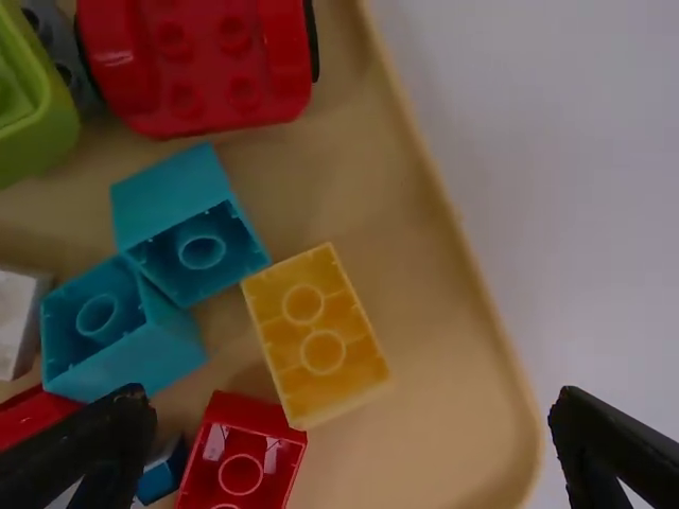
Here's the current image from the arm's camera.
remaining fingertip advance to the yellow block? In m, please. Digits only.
0.027

